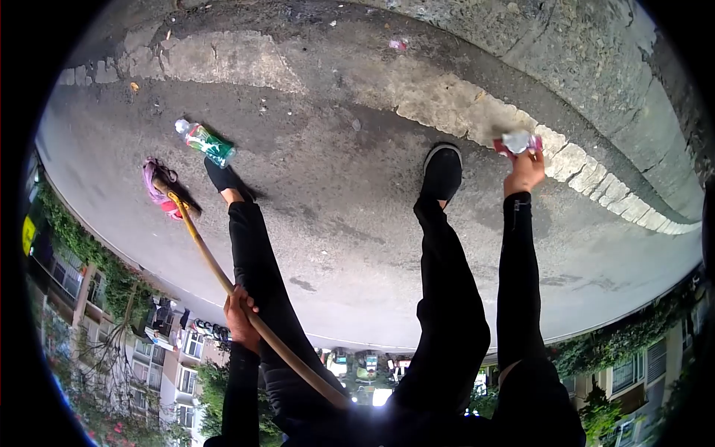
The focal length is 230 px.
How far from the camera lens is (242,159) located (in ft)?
2.009

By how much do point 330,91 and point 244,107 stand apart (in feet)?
0.800

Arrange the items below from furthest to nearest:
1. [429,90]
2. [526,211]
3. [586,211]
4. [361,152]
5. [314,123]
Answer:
[586,211] > [361,152] > [314,123] > [429,90] > [526,211]

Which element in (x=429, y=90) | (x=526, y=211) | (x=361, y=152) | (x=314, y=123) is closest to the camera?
(x=526, y=211)

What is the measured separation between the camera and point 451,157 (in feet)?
1.626

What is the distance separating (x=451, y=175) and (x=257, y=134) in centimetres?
53.0

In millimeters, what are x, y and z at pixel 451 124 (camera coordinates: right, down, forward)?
(178, -247, 457)

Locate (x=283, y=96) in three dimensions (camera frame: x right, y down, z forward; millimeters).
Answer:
(-214, -324, 442)

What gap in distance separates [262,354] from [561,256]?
1.376 meters

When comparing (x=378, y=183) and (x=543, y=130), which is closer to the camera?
(x=543, y=130)

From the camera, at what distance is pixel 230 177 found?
0.624m

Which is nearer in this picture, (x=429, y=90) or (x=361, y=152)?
(x=429, y=90)

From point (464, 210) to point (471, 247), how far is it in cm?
24.6

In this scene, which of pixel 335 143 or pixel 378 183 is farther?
pixel 378 183

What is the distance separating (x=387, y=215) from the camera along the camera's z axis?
0.765m

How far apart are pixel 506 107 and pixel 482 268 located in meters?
0.807

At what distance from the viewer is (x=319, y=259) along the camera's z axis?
1.099 meters

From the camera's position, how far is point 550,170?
50.5 centimetres

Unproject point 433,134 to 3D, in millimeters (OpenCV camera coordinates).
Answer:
(140, -230, 486)

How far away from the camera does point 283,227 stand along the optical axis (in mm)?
892

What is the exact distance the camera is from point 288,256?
1.121m

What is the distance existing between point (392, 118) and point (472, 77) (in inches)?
8.13

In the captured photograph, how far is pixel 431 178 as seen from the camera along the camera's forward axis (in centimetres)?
53.1
